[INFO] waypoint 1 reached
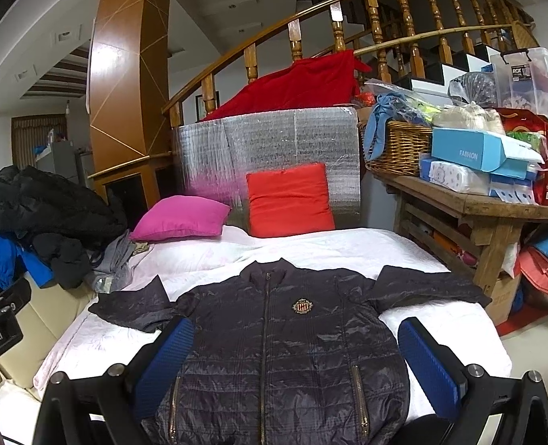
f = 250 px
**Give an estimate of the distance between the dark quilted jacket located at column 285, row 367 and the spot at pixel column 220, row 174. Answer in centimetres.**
It's about 106.7 cm.

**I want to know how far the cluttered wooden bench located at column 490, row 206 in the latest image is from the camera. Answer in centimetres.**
The cluttered wooden bench located at column 490, row 206 in the latest image sits about 46.5 cm away.

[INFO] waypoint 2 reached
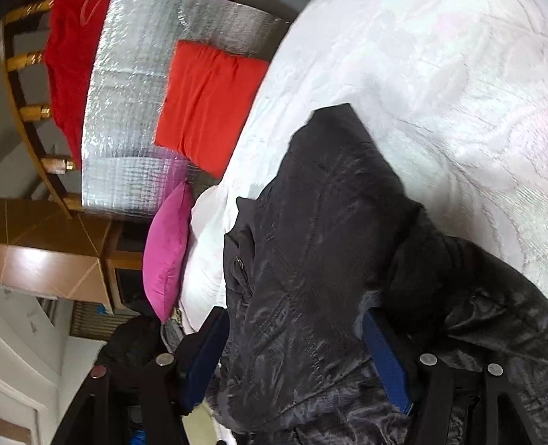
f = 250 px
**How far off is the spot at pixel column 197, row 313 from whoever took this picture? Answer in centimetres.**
Roughly 73.5 cm.

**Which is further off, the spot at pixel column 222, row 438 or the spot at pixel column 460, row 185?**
It's the spot at pixel column 222, row 438.

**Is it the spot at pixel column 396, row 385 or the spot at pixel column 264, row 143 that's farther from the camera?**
It's the spot at pixel column 264, row 143.

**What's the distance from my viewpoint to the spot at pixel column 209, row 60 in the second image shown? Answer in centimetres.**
Somewhere near 60.6 cm.

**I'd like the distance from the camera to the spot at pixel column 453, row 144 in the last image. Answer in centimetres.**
12.0 cm.

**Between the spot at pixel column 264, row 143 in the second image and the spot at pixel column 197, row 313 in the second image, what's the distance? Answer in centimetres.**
Roughly 58.2 cm.

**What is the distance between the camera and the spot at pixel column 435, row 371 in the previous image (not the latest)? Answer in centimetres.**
Its depth is about 6.4 cm.

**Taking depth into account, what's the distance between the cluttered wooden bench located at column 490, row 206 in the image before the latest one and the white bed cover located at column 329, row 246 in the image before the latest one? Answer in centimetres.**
Around 57.2 cm.

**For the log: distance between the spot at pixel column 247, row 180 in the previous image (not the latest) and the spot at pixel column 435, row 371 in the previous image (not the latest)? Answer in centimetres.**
Estimated: 123.4 cm.

